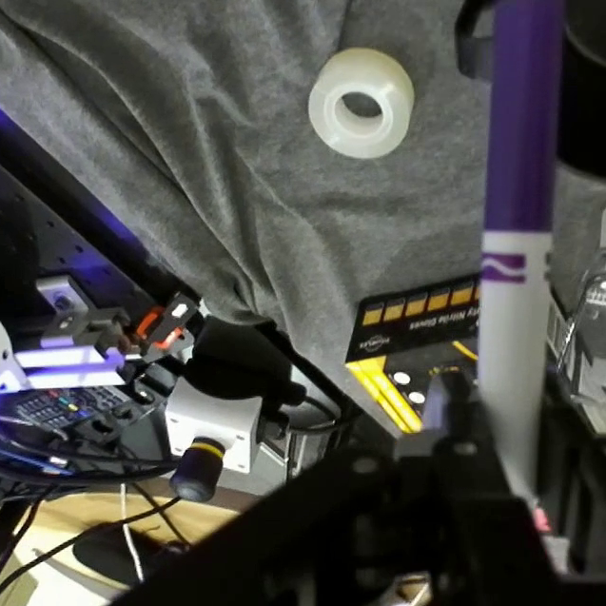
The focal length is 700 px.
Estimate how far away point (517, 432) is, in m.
0.150
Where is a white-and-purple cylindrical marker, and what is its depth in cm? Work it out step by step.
Pixel: (504, 396)
Endpoints: (482, 246), (549, 249)
Span in pixels = sqrt((549 - 482)**2 + (249 - 246)**2) = 67 px
Actual span ~ 1.4 cm
Depth = focal length * actual span / span in pixels = 700 * 1.4 / 67 = 14.6 cm
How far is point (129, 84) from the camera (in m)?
0.389
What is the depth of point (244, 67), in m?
0.383
